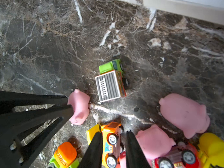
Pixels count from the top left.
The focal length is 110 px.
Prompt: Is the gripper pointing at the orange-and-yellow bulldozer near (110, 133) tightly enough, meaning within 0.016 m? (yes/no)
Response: No

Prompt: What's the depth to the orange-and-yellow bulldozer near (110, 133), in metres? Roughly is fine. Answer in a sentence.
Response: The depth is 0.13 m.

